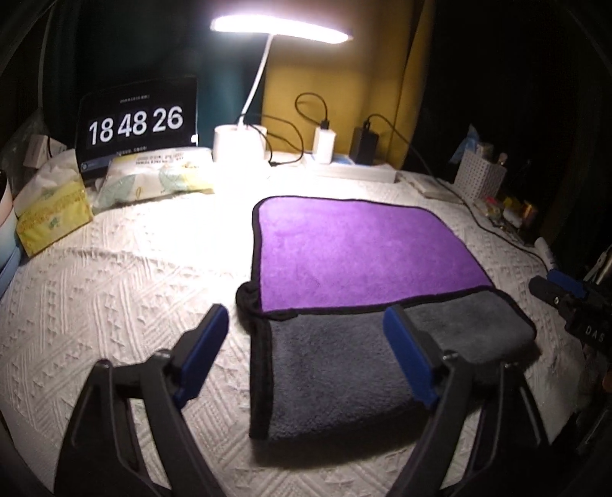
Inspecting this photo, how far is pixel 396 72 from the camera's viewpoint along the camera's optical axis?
0.335 meters

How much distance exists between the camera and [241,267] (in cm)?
21.3

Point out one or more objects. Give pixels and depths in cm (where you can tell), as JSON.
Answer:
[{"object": "lit desk lamp", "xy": [279, 27]}, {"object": "clock screen", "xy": [136, 122], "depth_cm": 28.8}, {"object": "grey band", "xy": [337, 367]}, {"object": "purple towel", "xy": [355, 249], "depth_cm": 25.3}, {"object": "white textured cloth", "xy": [134, 275], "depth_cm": 17.7}]

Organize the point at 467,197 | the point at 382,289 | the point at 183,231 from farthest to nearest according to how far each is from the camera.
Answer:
the point at 467,197
the point at 183,231
the point at 382,289

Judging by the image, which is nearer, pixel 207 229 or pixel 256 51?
pixel 207 229

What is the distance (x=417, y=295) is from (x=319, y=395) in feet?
0.469

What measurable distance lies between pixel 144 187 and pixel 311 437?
32.2 centimetres

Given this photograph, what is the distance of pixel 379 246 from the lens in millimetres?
264

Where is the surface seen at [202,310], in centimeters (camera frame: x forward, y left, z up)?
(16.9, 8.2, -5.0)

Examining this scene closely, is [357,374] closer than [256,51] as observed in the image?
Yes

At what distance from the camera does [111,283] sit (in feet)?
0.536

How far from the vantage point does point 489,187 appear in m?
0.423

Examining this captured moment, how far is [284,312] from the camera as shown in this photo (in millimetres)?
173

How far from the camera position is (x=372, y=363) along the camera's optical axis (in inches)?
5.48

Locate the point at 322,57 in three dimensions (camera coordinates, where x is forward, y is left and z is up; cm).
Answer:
(32.2, -3.2, 34.5)

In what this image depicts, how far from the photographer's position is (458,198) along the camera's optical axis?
0.425 m

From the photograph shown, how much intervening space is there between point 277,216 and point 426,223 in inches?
8.85

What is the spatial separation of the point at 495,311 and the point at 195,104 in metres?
0.548
